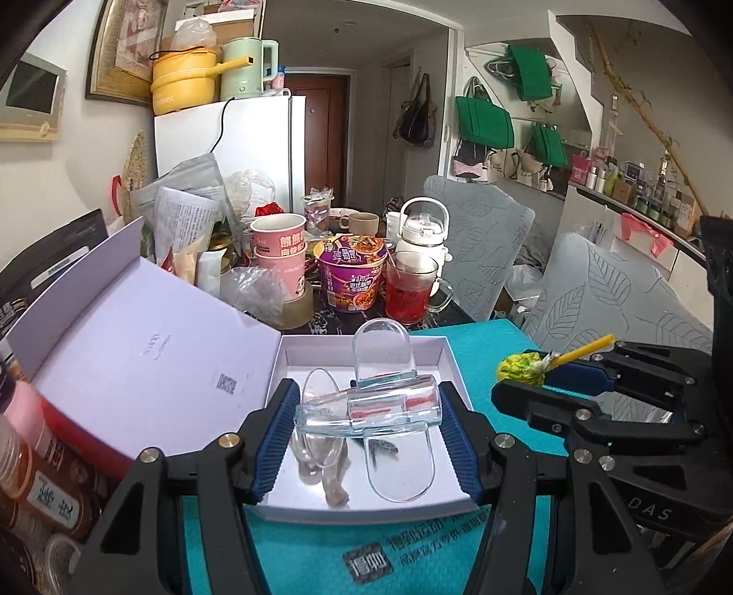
What is the distance between the camera and pixel (x=480, y=345)? Answer in centimeters. Leave out the unit. 43.6
Next, the distance between pixel (x=480, y=345) and pixel (x=511, y=453). Answer in centimeters. Leave out the unit. 39.8
Looking at this photo, what's the depth of pixel (x=511, y=453)? Answer in centimeters. Leave out the unit. 6.6
Depth to pixel (x=444, y=411), please. Answer in centimeters. Leave out the unit. 9.8
need distance pixel (x=335, y=294) to pixel (x=444, y=411)
Answer in centimeters. Leave out the unit. 41.7
Give me the direct distance from pixel (x=576, y=425) to pixel (x=355, y=87). Answer in centimeters. Leave out the unit. 399.8
what depth is pixel (x=222, y=429) at
Answer in centimeters. Leave out the unit. 21.1
I'd like to know which is nearer the camera: pixel (x=335, y=294) or pixel (x=576, y=425). pixel (x=576, y=425)
